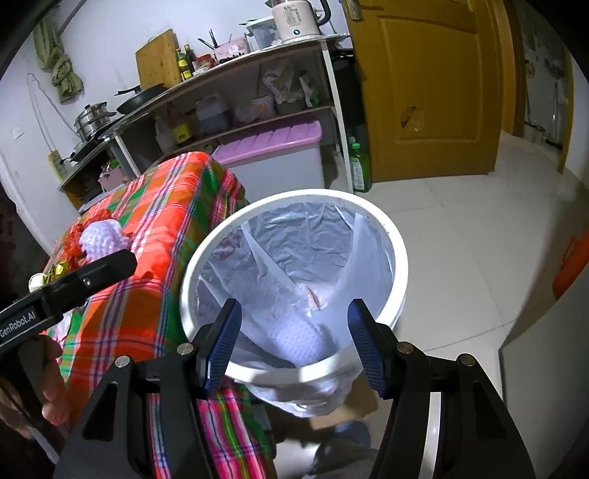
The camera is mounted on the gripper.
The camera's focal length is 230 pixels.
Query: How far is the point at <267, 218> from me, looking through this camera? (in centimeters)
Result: 32.0 centimeters.
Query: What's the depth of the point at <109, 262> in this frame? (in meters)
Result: 0.109 meters.
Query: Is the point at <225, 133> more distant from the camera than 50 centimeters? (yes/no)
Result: Yes.
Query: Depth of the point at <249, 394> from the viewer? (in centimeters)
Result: 23.0 centimeters.
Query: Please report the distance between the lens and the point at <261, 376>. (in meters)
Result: 0.148 meters.
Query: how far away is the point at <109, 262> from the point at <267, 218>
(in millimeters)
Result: 231 millimeters.
